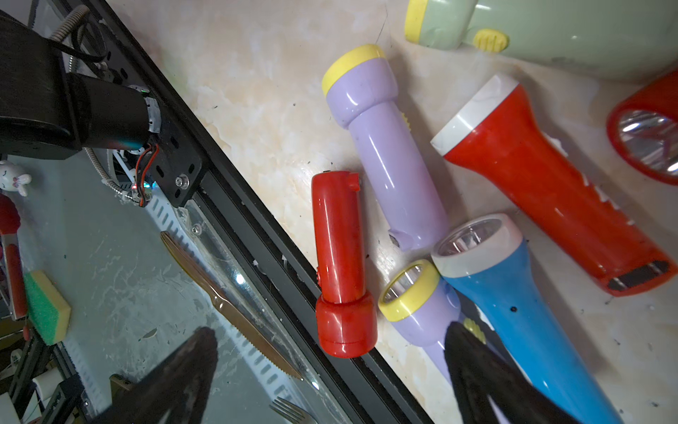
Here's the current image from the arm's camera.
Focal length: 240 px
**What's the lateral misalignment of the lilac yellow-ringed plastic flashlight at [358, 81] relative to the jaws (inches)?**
Estimate: 0.6 in to the right.

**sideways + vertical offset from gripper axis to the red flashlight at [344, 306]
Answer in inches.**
Shift 0.4 in to the right and 1.9 in down.

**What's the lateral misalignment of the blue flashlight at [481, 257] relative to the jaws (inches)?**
Estimate: 3.0 in to the right.

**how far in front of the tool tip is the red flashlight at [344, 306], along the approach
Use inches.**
Looks like 2.2 in.

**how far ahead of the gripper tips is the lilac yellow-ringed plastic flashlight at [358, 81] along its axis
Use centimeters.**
Close to 9.4 cm.

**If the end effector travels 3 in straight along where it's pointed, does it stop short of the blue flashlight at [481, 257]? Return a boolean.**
False

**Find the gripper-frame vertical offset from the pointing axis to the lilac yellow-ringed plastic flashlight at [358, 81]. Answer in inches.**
Go 3.4 in up.

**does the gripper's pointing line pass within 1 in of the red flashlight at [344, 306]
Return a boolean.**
False

